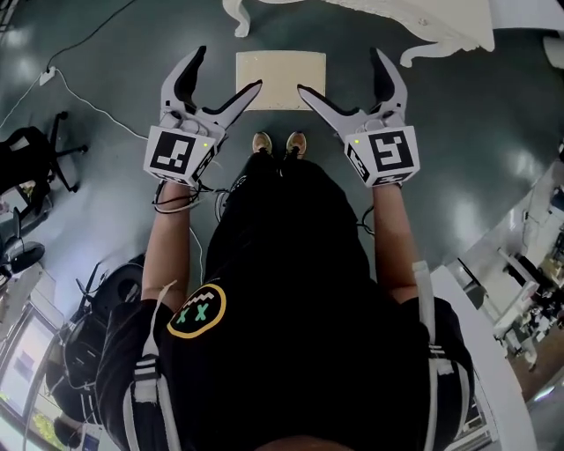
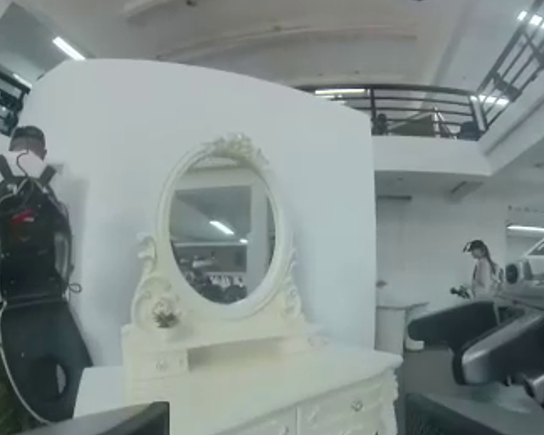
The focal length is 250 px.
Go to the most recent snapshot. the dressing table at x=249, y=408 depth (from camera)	0.43 m.
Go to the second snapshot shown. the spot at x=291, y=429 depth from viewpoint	0.46 m.
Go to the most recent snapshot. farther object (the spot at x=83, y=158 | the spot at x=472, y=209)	The spot at x=472, y=209.
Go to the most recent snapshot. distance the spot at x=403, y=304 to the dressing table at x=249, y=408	3.38 m.
